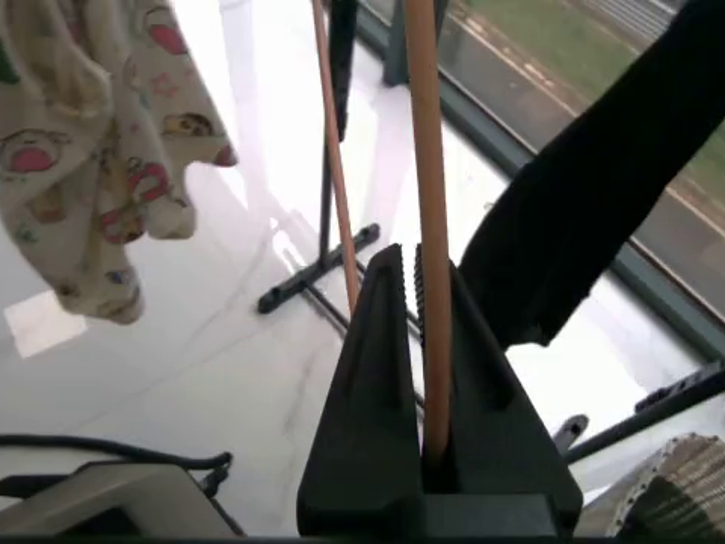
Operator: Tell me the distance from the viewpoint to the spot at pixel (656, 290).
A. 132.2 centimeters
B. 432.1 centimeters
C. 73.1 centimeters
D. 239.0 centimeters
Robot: A
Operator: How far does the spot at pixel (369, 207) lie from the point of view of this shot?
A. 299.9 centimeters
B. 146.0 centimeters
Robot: B
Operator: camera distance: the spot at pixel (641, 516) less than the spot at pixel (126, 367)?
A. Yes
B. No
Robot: A
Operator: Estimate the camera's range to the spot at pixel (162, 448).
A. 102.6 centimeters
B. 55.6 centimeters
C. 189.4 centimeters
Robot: A
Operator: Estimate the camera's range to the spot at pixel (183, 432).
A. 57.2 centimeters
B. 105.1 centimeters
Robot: B
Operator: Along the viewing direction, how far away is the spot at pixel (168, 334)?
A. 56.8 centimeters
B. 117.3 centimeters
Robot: B
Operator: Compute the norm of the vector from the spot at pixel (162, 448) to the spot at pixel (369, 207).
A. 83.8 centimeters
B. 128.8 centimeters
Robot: A
